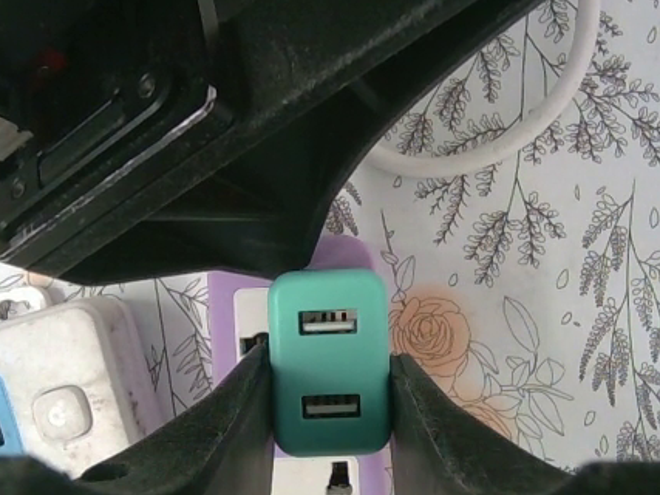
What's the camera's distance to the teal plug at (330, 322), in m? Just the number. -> 0.129
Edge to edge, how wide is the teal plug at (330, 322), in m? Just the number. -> 0.025
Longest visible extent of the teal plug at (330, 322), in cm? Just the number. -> 3.9
